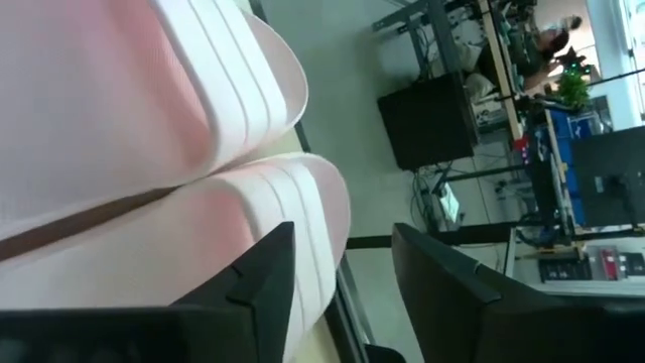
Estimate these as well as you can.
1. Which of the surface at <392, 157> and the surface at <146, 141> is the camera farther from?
The surface at <392, 157>.
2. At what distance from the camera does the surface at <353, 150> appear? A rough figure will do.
About 2.1 m.
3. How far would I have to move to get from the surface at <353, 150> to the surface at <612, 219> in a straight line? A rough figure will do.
About 2.0 m.
